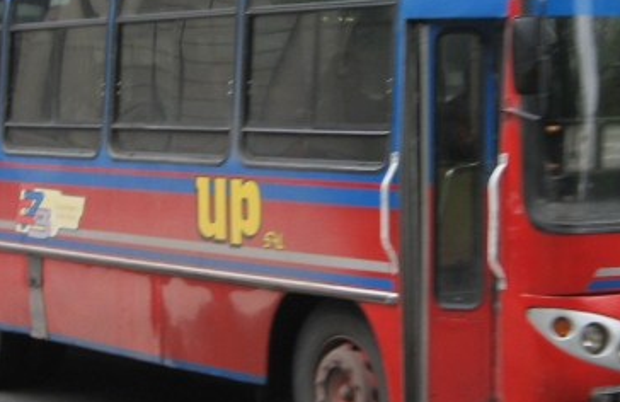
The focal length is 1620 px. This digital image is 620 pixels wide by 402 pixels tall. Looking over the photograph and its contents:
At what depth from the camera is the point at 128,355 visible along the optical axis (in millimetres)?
9945

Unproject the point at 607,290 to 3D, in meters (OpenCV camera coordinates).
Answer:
(1.28, 0.38, 6.96)

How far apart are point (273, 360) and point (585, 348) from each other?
2.32 meters

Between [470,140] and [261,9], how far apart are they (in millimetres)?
1867

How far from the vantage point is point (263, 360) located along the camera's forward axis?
343 inches

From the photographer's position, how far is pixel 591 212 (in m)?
7.00

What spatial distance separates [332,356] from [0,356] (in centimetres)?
391

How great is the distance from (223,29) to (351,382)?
217cm

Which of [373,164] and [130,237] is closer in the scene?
[373,164]

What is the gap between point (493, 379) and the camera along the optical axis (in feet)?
23.8

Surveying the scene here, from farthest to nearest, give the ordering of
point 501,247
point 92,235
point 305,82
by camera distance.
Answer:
1. point 92,235
2. point 305,82
3. point 501,247

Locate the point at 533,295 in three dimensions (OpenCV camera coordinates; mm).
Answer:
(962, 406, 6967)

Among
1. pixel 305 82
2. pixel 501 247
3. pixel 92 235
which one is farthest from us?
pixel 92 235

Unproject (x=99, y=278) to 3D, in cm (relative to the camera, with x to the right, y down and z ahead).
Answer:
(-130, 48, 1015)

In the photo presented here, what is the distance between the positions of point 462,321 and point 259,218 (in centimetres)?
165

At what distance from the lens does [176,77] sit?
9.45 metres

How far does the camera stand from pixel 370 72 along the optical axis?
799cm

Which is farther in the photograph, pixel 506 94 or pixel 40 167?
pixel 40 167

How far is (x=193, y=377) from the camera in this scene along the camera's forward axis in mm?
12046

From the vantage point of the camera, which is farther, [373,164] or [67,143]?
[67,143]

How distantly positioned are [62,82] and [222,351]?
2446mm

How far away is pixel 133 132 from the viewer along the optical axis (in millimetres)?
9813

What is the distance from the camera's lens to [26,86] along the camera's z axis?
10.9 m
